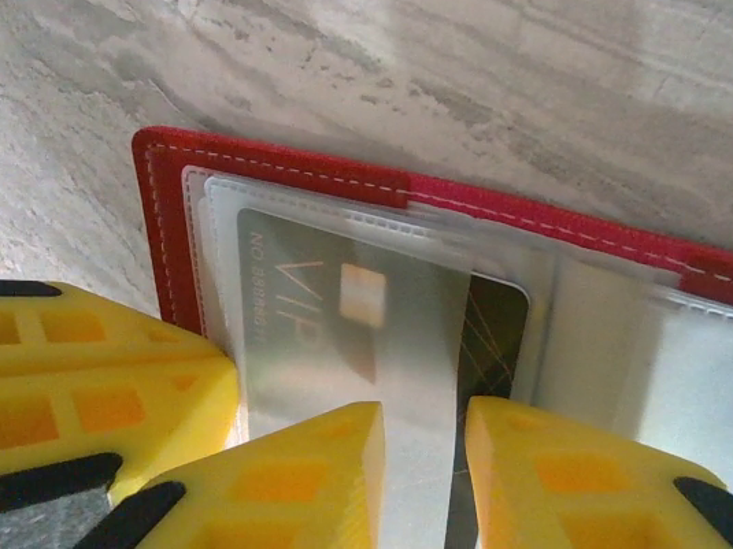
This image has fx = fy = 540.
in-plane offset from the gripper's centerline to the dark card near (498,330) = Right 0.4in and up 0.8in.
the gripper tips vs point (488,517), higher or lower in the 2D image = Higher.
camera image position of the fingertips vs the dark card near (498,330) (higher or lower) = Lower.
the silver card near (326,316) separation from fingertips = 1.1in.
